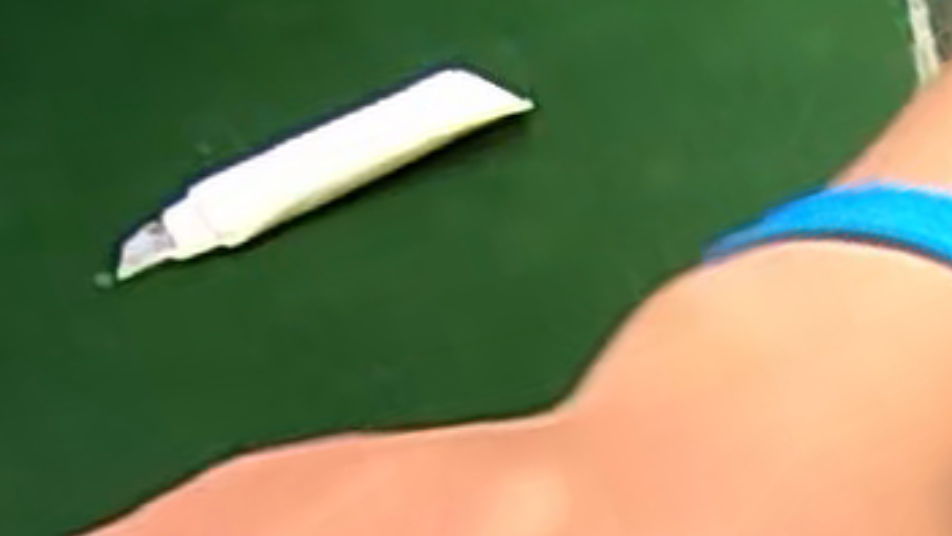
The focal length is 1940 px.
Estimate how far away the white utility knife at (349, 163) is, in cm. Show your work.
Opposite edges: (114, 270), (507, 87)
Actual size parallel to the image plane ≈ 9.2 cm
Size in the image = √((507 − 114)² + (270 − 87)²) = 434 px
Distance = focal length × actual size / size in the image = 1940 × 9.2 / 434 = 41.1 cm
